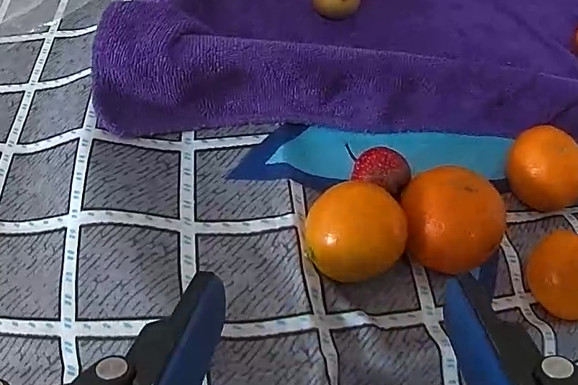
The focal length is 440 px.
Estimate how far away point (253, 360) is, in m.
0.124
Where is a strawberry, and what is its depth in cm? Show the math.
Location: (381, 166)
Edges: (351, 157), (409, 178)
Size in pixels = √((409 − 351)² + (178 − 157)²) = 62 px
Real size ≈ 2.3 cm
Depth = focal length × real size ÷ size in pixels = 440 × 2.3 ÷ 62 = 16.3 cm
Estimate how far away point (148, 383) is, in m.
0.069
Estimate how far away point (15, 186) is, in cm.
14.3
